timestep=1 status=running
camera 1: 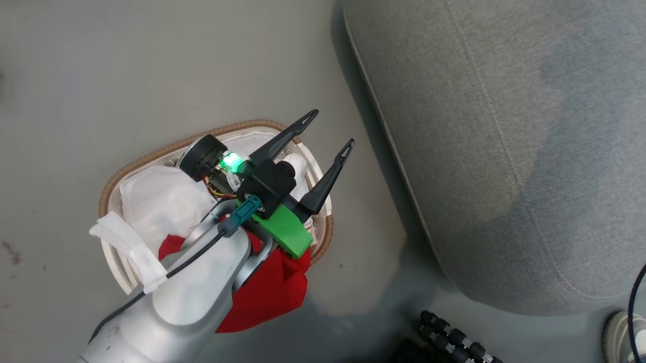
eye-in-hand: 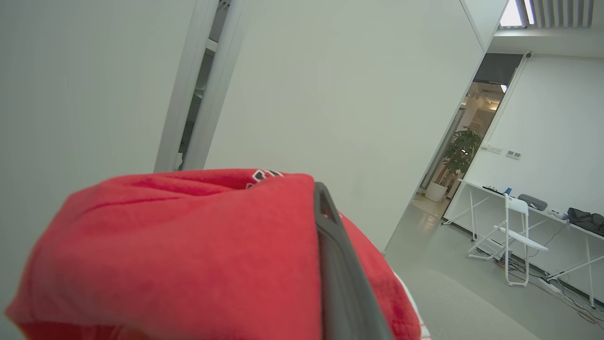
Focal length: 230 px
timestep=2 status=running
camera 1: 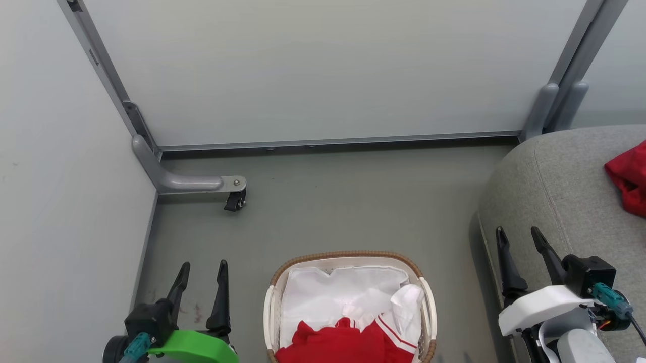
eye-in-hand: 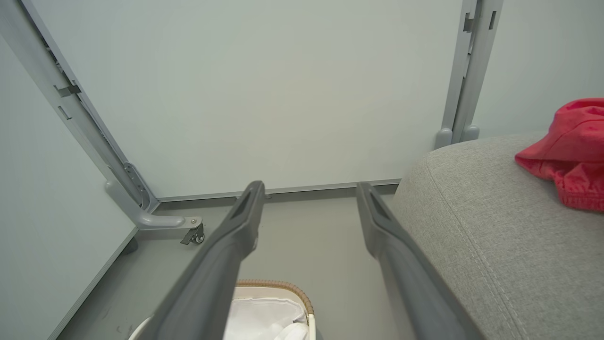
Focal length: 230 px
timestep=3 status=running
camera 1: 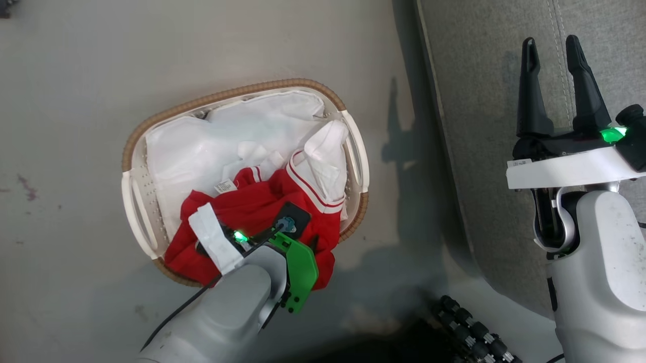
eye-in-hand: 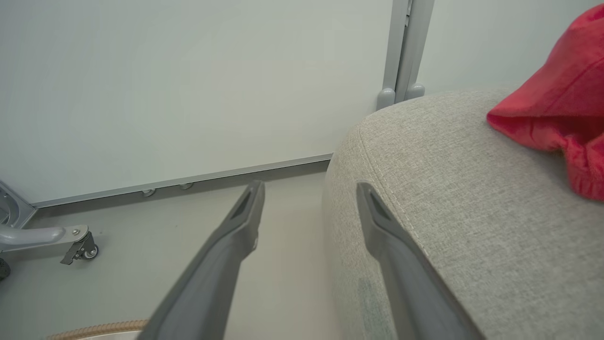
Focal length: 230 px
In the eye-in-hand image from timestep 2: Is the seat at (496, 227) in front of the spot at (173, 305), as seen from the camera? no
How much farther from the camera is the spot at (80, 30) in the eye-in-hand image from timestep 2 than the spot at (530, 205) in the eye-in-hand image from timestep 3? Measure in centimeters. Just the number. 40
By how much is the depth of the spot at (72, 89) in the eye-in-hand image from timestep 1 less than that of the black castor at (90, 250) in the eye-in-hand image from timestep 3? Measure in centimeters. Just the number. 21
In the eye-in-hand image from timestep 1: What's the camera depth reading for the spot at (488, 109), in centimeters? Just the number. 376
